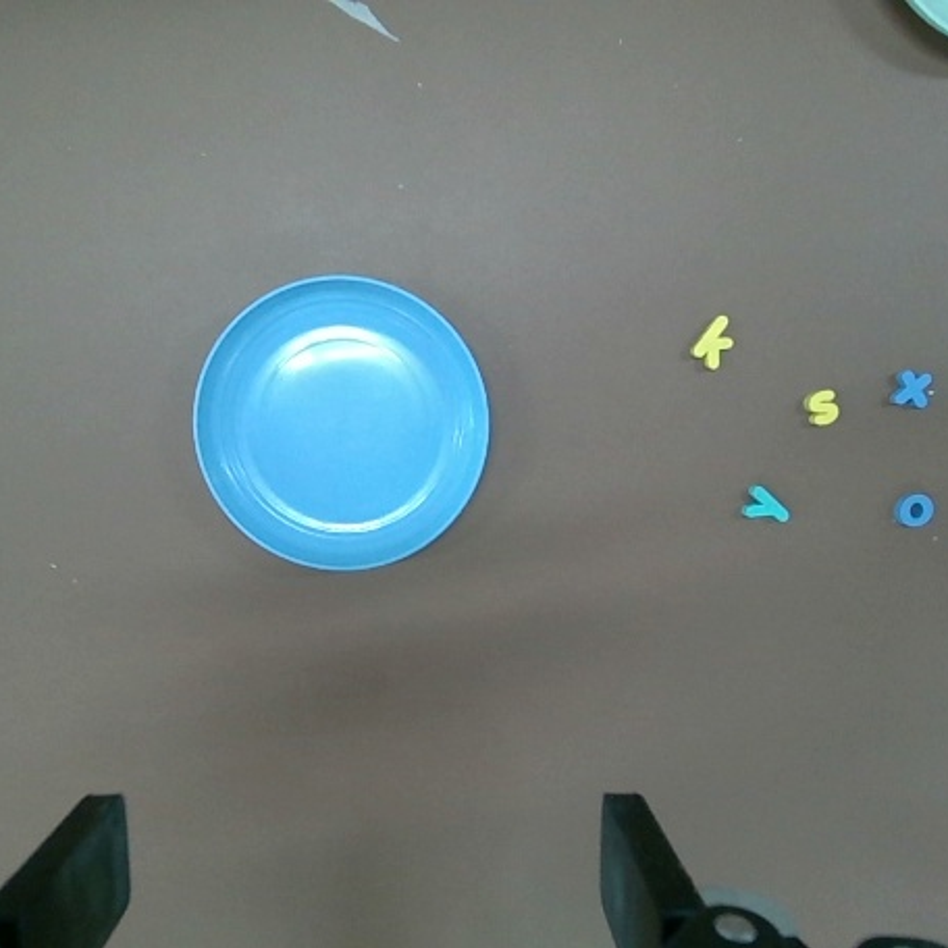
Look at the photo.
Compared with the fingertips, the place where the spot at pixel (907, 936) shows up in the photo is lower.
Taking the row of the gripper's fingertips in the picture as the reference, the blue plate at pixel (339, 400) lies above it.
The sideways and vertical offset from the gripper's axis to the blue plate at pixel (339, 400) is 44 mm to the left and 102 mm up.
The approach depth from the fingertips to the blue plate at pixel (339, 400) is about 403 mm.
